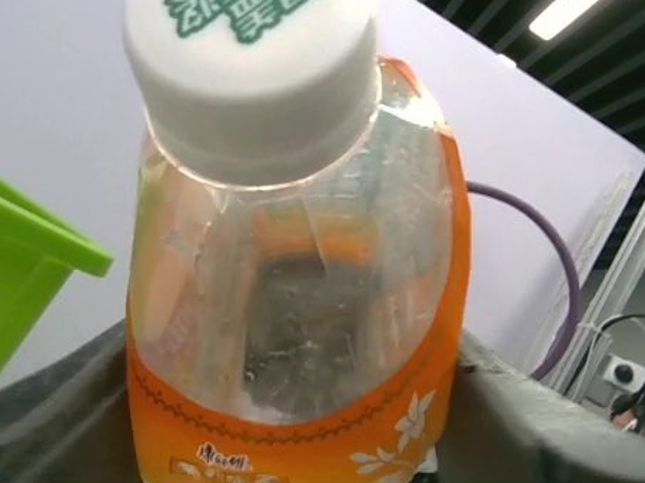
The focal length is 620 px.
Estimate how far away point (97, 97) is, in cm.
81.7
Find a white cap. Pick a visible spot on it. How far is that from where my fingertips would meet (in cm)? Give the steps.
Where the fingertips would meet: at (294, 325), depth: about 14.9 cm
White cap: at (249, 3), depth: about 7.4 cm
Forward = object depth - fingertip depth = 7.4 - 14.9 = -7.5 cm
Right of the fingertips: about -0.3 cm
Down from the fingertips: about -4.7 cm
Straight-line distance = sqrt(forward^2 + right^2 + down^2) = sqrt((-7.5)^2 + (-0.3)^2 + (-4.7)^2) = 8.9 cm
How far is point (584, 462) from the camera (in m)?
0.06
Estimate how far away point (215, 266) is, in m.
0.09
